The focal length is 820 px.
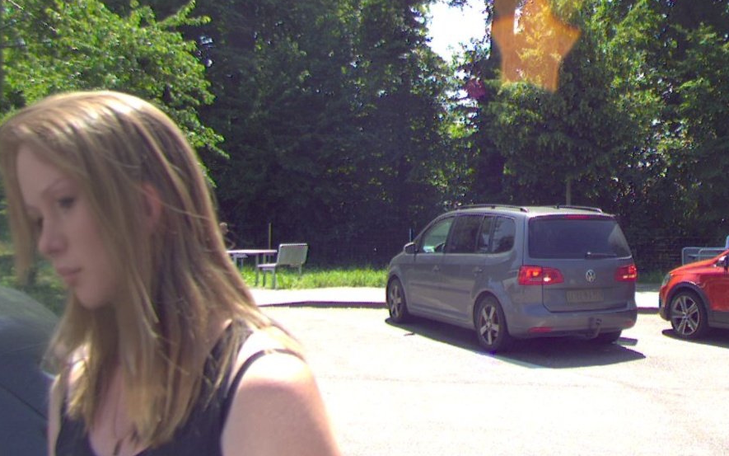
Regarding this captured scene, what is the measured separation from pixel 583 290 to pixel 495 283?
3.23 ft

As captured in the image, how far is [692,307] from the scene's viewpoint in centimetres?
978

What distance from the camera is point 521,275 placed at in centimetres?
864

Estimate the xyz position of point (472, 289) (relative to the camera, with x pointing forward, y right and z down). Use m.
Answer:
(9.52, 1.32, 0.69)

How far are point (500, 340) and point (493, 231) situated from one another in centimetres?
120

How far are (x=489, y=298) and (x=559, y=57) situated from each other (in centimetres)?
1082

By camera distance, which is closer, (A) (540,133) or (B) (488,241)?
(B) (488,241)

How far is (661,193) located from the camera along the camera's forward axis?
23678 mm

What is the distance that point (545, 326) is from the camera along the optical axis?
27.9 feet

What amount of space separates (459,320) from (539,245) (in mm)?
1668

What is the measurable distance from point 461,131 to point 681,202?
920cm

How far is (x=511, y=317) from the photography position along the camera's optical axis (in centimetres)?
872

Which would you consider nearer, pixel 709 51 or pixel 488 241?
pixel 488 241

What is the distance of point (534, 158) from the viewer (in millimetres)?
18432

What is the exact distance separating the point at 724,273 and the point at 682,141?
15.3 m

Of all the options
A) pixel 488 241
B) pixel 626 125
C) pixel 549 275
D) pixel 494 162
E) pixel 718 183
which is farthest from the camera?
pixel 494 162

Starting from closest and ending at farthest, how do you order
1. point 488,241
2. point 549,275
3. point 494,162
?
point 549,275, point 488,241, point 494,162

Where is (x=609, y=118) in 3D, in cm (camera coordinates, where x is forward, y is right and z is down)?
(1729, 544, -231)

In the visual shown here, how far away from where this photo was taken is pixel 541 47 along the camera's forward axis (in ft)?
58.2

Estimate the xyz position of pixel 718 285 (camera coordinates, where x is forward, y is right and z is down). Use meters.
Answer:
(9.45, 4.34, 0.68)

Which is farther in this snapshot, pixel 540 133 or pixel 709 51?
pixel 709 51

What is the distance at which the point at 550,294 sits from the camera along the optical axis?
28.1 ft

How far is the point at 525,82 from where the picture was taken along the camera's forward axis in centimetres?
1841
